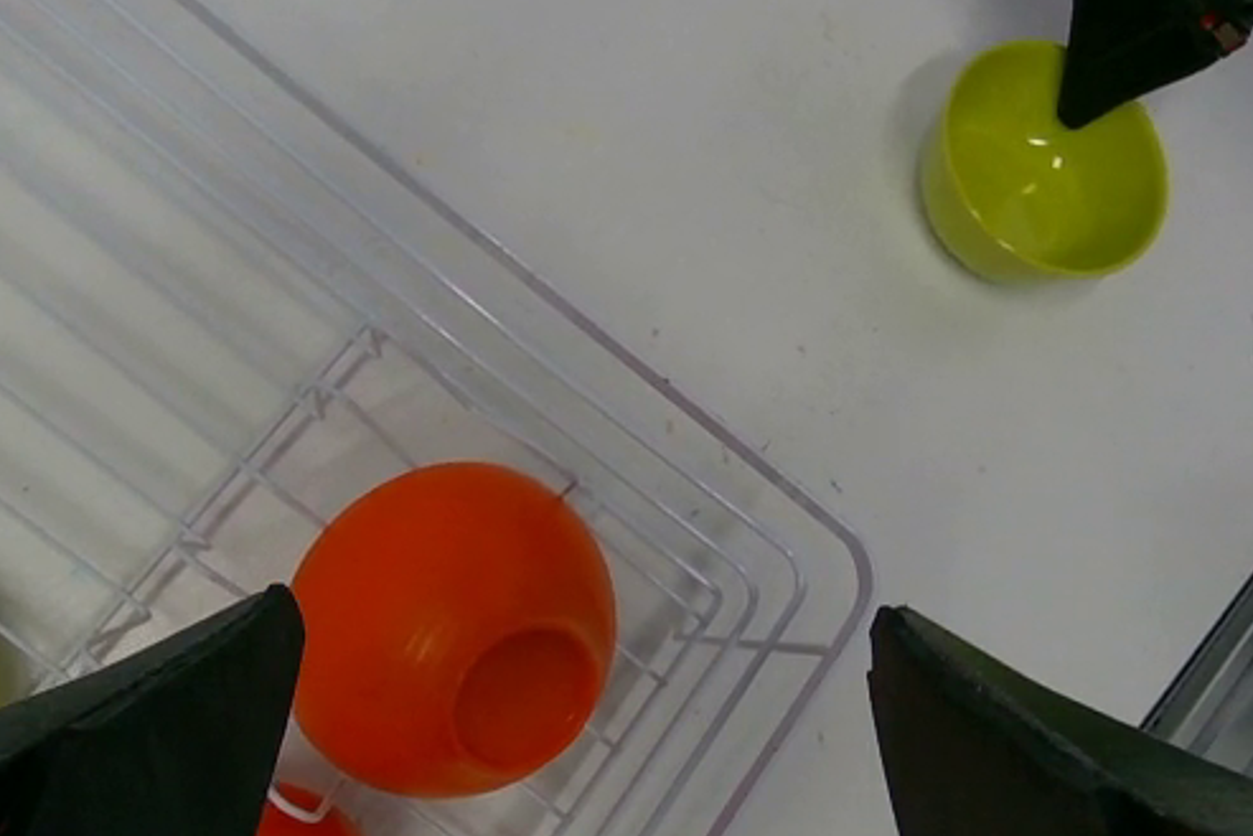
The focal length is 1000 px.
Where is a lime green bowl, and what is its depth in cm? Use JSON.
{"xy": [1035, 199], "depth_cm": 47.4}
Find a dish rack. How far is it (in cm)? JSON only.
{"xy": [186, 318], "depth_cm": 37.7}
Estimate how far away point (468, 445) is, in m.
0.397
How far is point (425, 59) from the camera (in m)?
0.418
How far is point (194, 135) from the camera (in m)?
0.389
